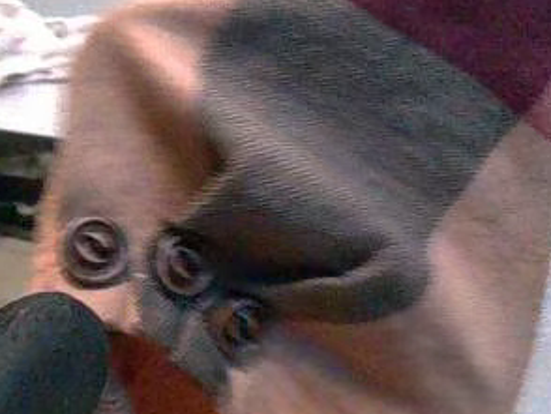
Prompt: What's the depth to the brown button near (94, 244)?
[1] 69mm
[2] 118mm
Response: [2] 118mm

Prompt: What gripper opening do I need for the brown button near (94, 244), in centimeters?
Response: 1.0cm

